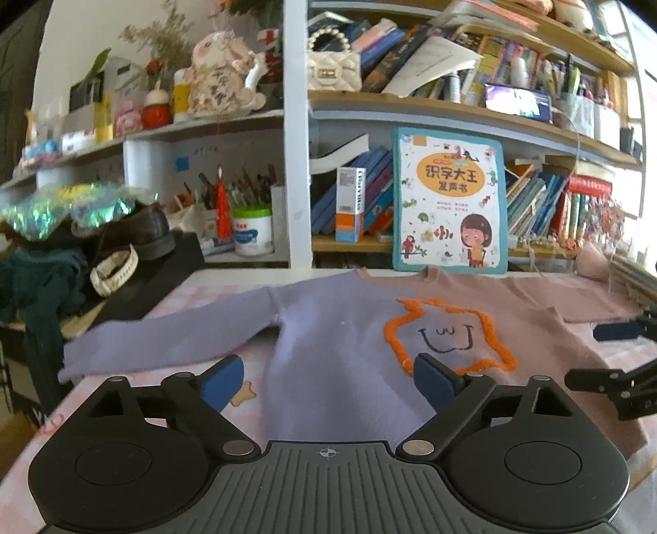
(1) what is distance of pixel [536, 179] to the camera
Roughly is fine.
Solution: About 23 in from the camera.
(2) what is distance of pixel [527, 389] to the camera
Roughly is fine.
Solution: About 3 in from the camera.
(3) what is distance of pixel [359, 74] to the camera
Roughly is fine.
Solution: About 18 in from the camera.
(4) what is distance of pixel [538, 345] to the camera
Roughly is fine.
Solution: About 12 in from the camera.
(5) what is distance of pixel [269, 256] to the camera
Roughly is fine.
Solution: About 25 in from the camera.
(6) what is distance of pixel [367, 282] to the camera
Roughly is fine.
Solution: About 19 in from the camera.
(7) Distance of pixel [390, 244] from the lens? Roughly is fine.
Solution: I'd say 22 in.
